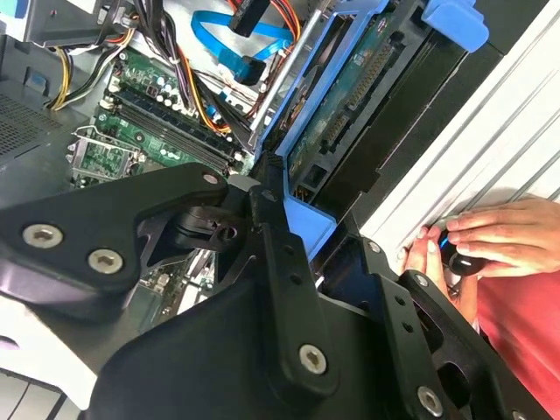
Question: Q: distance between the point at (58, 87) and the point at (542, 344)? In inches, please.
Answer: about 29.3in

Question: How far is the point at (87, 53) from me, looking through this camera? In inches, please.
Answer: about 14.0in

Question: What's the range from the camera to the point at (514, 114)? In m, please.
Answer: about 0.383m

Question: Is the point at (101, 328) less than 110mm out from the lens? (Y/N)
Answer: Y

